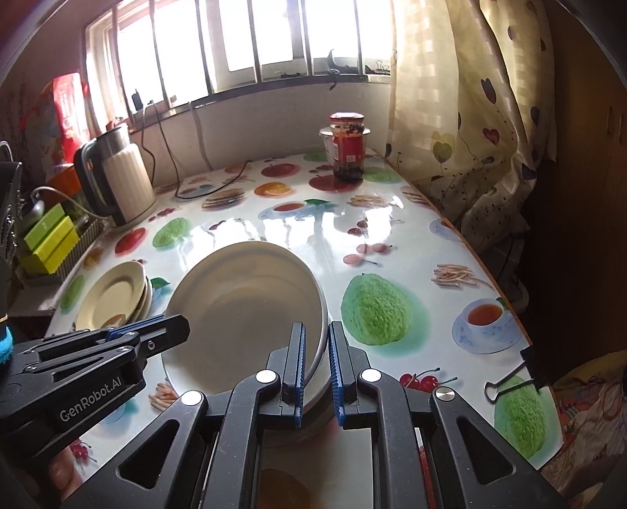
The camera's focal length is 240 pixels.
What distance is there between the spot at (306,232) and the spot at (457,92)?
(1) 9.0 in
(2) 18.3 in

2

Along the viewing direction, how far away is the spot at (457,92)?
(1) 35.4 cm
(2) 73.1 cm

1

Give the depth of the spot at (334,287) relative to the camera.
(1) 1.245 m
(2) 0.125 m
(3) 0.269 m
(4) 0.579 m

3

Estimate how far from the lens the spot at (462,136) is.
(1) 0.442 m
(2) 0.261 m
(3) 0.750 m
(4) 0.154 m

1

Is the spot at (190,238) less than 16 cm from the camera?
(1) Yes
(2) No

2

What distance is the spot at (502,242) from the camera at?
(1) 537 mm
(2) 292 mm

1

